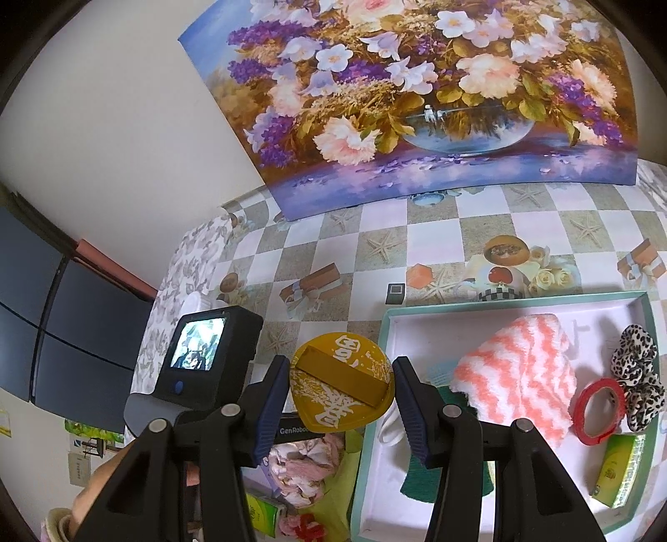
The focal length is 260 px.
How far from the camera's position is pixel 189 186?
52.0cm

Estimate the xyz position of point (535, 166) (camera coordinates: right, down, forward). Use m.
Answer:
(0.247, -0.159, 0.219)

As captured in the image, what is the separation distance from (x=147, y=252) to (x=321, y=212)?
96.2 centimetres

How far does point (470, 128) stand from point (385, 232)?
174 millimetres

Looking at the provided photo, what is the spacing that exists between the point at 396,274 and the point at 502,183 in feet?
0.626

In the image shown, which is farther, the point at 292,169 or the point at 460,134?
the point at 292,169

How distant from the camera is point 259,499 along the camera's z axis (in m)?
0.212

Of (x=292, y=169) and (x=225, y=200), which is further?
(x=225, y=200)

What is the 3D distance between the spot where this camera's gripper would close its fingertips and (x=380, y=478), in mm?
156

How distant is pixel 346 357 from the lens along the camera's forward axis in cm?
11.8

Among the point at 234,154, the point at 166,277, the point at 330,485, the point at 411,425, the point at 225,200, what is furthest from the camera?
the point at 166,277

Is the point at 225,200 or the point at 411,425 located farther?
the point at 225,200

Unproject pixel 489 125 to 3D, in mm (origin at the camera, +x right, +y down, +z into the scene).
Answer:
(175, -195, 210)

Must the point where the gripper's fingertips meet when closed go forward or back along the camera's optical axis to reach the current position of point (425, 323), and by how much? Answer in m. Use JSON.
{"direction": "forward", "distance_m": 0.107}

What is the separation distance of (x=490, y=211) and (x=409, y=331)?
17.5cm

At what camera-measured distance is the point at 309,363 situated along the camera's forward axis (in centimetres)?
11.8

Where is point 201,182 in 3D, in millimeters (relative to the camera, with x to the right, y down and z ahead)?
(-327, -266, 507)

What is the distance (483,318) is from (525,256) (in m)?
0.089

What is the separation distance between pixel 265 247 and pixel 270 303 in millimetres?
118

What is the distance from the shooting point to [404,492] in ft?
0.503

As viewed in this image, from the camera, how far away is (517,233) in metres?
0.228

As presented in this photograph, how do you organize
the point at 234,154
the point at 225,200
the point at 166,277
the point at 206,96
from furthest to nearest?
1. the point at 166,277
2. the point at 225,200
3. the point at 234,154
4. the point at 206,96

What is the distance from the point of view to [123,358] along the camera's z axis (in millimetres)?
1043

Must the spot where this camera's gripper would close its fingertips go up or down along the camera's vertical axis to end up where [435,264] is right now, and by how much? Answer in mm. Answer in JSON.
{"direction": "up", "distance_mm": 69}

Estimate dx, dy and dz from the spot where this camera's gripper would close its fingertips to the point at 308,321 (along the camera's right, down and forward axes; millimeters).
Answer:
(-37, -2, 185)

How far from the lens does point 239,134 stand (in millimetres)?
308

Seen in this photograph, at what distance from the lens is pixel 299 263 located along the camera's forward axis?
36.6 centimetres
